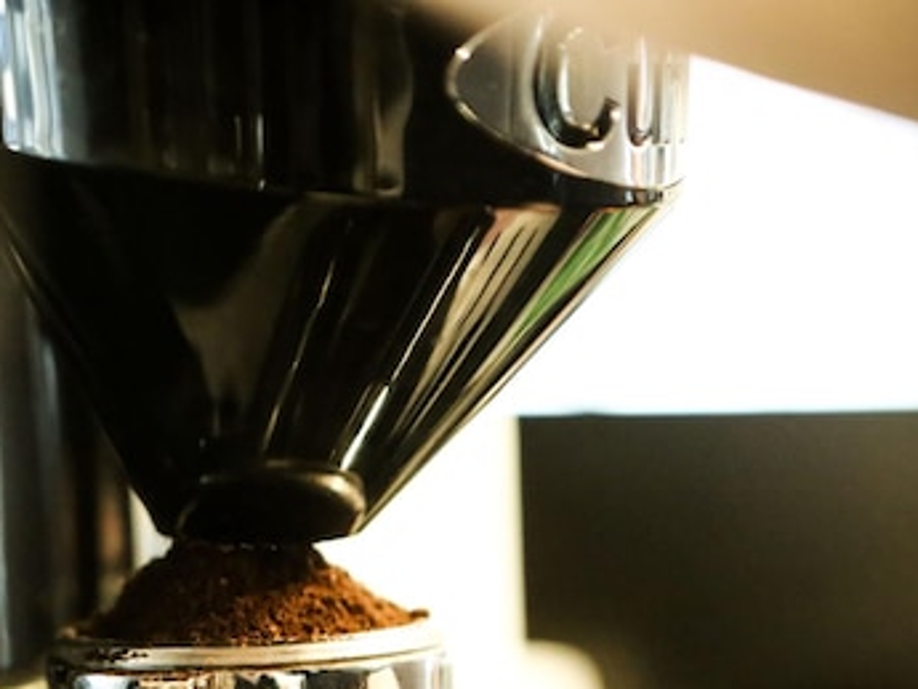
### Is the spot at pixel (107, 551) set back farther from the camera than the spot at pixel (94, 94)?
yep

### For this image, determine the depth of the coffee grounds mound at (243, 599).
The coffee grounds mound at (243, 599) lies at roughly 0.467 meters from the camera.

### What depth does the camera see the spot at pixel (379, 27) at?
The picture puts the spot at pixel (379, 27) at a depth of 0.414 meters.

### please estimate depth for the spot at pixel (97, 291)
Along the camera's viewing axis, the spot at pixel (97, 291) is 0.451 meters out.

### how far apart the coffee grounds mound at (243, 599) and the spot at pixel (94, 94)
Taking depth into account, the coffee grounds mound at (243, 599) and the spot at pixel (94, 94) are 0.096 meters apart.

